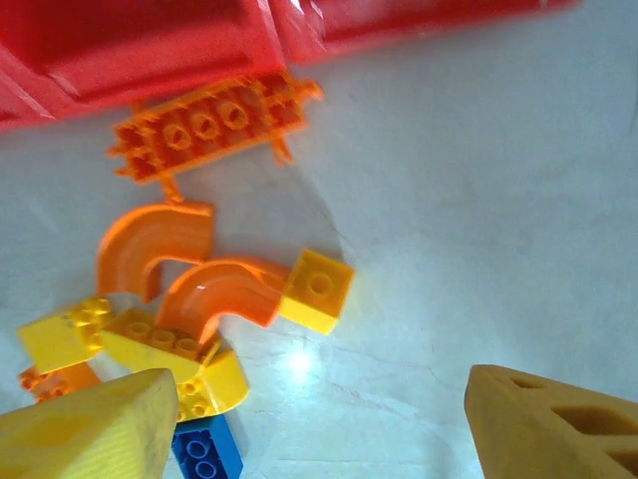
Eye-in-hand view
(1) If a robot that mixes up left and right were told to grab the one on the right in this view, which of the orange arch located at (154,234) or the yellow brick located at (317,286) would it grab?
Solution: the orange arch
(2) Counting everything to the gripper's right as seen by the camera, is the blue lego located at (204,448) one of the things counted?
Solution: no
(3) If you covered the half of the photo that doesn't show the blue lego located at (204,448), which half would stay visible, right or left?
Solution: left
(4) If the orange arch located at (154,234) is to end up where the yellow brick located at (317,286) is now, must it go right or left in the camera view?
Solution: right
